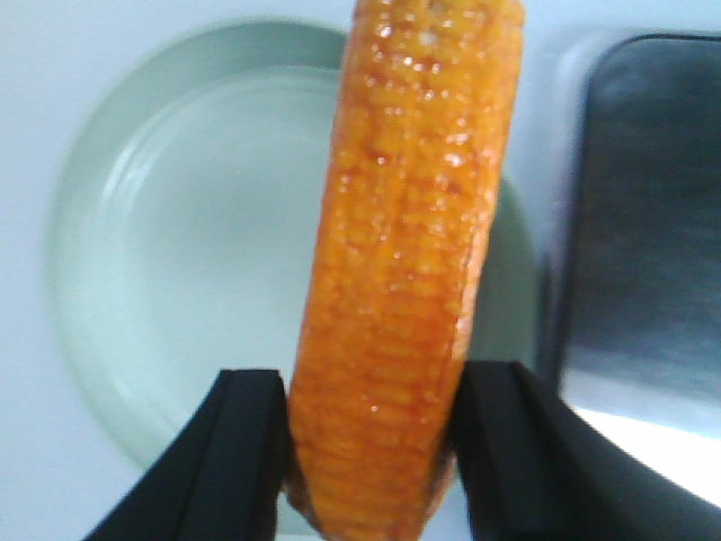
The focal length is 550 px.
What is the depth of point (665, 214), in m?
0.17
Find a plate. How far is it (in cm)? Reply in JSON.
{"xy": [186, 213], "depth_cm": 24.1}
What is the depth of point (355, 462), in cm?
10.7
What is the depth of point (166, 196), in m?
0.24
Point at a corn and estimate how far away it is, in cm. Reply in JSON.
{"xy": [429, 67], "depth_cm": 10.0}
